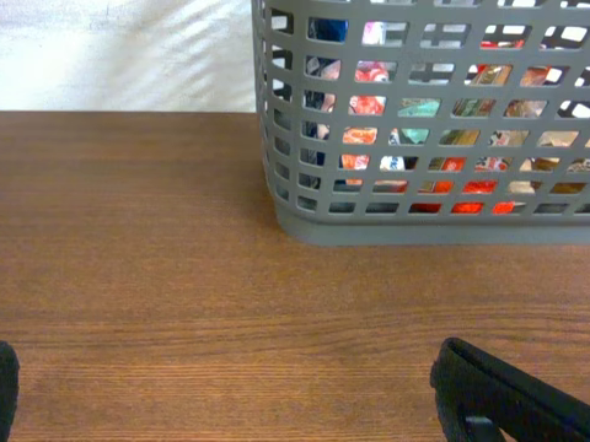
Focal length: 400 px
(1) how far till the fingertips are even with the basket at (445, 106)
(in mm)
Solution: About 200mm.
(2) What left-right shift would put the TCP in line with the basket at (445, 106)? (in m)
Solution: Right by 0.136m.
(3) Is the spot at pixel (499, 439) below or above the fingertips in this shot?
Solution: Below.
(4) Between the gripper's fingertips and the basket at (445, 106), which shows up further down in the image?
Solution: The gripper's fingertips.
